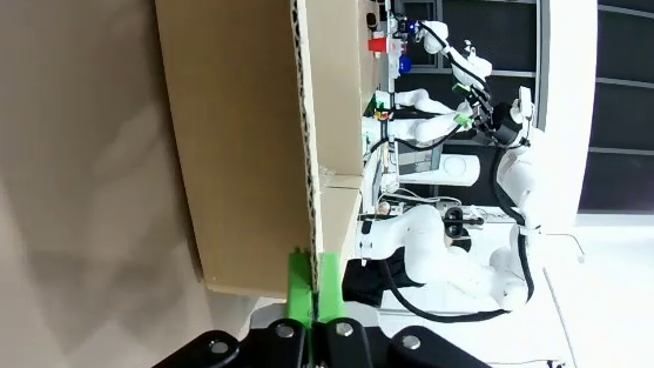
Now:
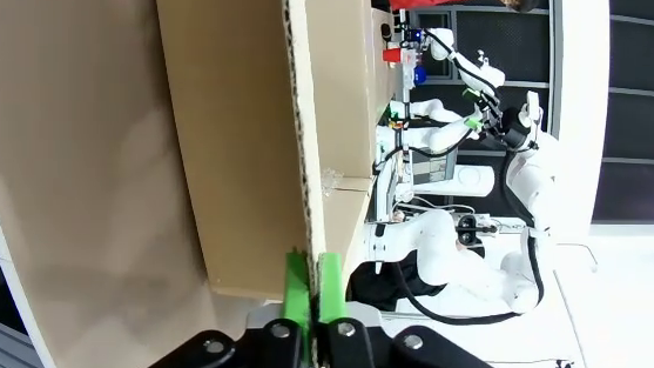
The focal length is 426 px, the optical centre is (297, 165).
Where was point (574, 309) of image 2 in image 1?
[562, 299]
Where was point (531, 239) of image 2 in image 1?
[521, 236]
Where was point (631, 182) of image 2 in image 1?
[618, 172]
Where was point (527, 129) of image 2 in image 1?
[519, 126]
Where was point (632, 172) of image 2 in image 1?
[619, 162]
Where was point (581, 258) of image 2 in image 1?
[568, 247]
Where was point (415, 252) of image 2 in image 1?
[402, 249]
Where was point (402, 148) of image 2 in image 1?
[387, 139]
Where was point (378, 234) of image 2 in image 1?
[364, 231]
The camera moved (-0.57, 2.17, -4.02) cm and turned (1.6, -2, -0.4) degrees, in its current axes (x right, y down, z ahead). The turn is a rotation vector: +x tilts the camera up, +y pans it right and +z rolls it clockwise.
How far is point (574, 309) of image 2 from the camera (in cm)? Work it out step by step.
In image 1: (562, 299)
Lens distortion: too large to triangulate
Estimated depth ≈ 354.3 cm
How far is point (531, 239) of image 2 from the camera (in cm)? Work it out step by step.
In image 1: (521, 236)
Lens distortion: too large to triangulate
Estimated depth ≈ 101.1 cm
